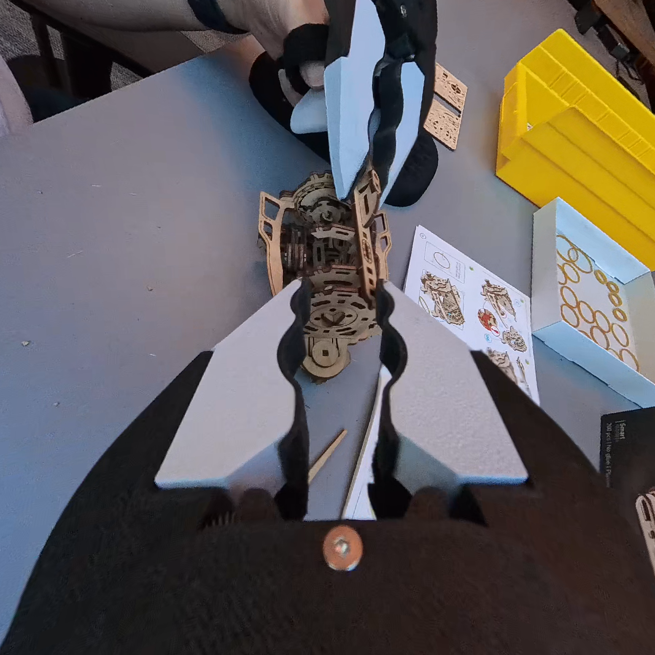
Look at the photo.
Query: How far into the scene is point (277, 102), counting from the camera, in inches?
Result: 10.7
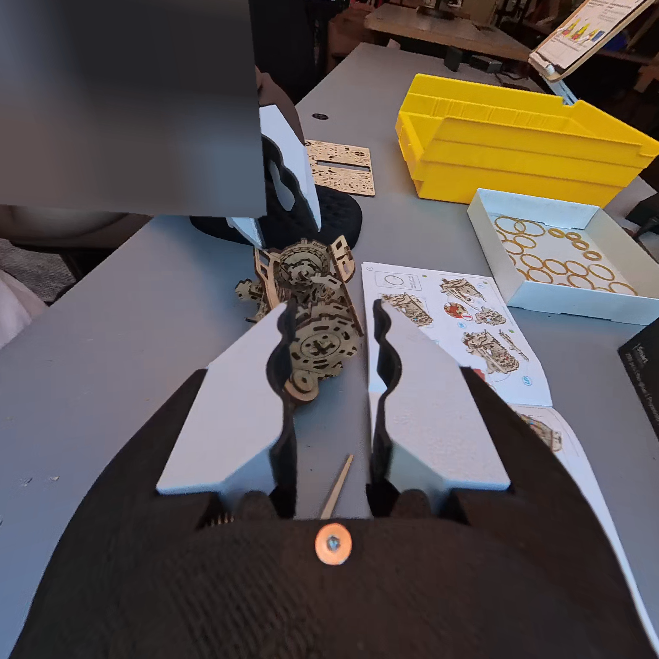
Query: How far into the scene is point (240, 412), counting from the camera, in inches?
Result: 3.1
